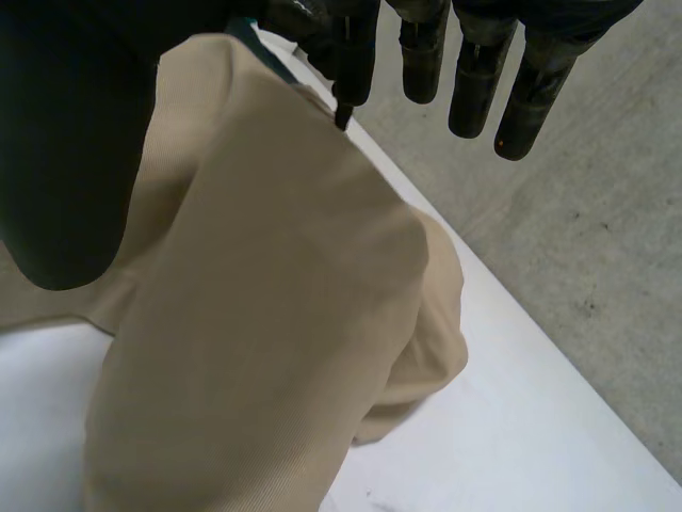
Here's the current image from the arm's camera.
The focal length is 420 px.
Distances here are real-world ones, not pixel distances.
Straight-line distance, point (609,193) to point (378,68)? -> about 47.1 cm
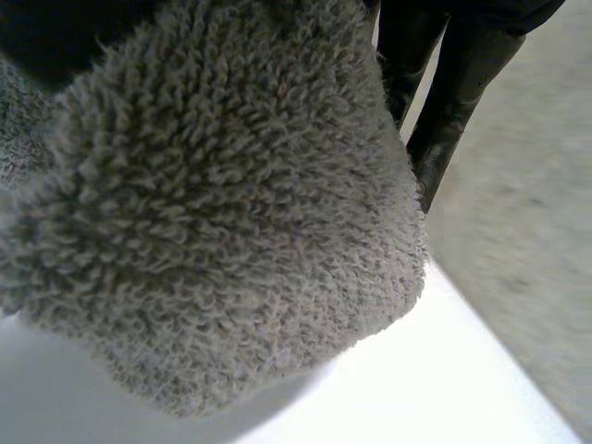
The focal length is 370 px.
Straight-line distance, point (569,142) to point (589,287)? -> about 19.6 cm
